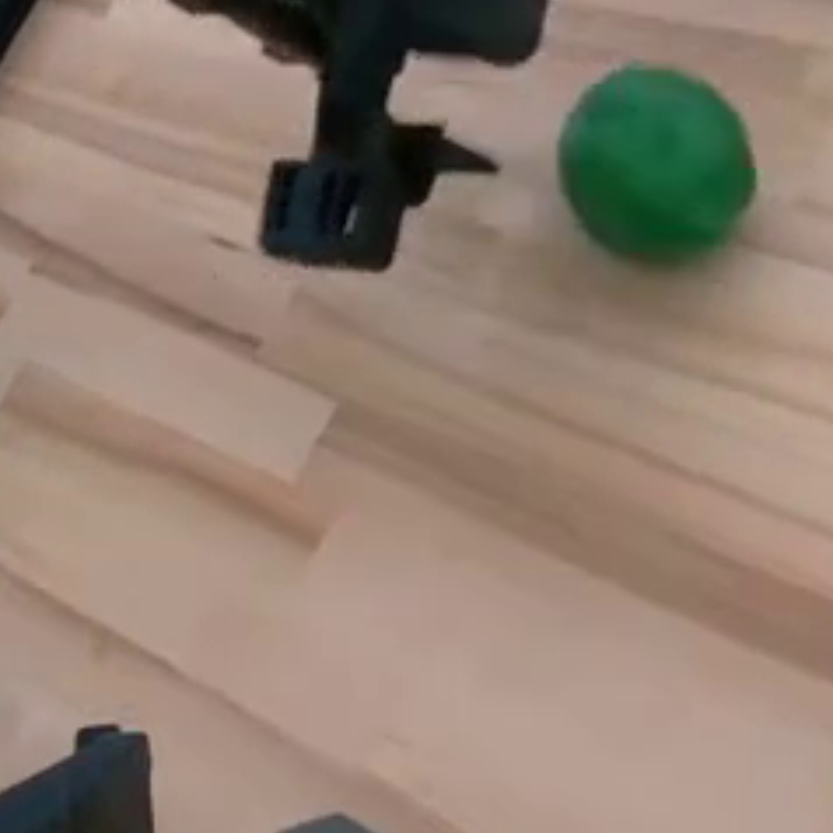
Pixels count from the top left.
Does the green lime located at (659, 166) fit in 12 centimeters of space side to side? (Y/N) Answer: Y.
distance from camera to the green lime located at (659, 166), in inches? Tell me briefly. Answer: The green lime located at (659, 166) sits 16 inches from the camera.
